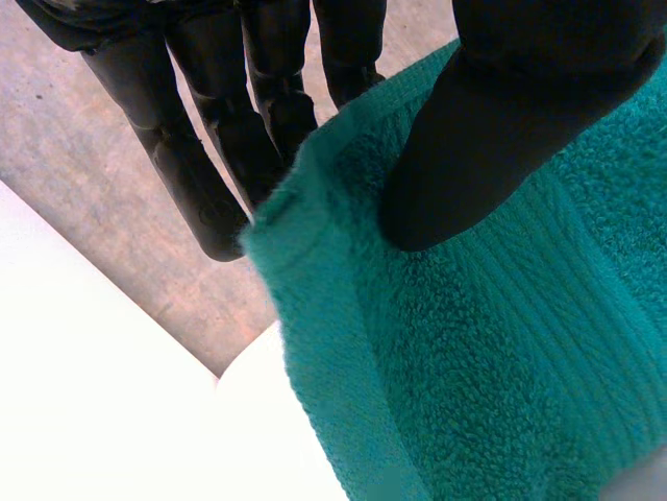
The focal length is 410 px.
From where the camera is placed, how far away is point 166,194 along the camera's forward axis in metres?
0.61

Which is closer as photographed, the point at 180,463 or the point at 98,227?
the point at 180,463

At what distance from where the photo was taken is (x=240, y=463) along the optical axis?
1.331 ft

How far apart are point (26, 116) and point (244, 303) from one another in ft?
1.32

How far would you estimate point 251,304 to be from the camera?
658 mm

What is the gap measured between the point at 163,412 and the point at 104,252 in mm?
269

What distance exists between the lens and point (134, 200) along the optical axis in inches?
23.81

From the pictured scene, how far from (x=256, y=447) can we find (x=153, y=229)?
367mm

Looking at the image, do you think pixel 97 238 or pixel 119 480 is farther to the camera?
pixel 97 238

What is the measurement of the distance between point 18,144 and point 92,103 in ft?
0.39

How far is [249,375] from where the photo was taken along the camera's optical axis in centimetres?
56.6

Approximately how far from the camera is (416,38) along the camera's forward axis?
614 millimetres

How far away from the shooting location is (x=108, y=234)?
2.000 ft

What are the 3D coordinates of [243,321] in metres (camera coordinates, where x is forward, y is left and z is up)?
(0.663, 0.148, -0.110)

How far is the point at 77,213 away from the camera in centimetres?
59.9

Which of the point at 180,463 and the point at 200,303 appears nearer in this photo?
the point at 180,463

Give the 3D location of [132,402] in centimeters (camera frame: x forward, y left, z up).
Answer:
(46.4, 23.0, -16.9)

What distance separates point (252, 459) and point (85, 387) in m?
0.19

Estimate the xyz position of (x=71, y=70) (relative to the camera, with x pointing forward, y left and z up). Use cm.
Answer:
(56.1, 36.4, 25.4)

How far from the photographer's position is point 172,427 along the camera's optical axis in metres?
0.48

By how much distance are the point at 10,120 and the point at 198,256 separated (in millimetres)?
313
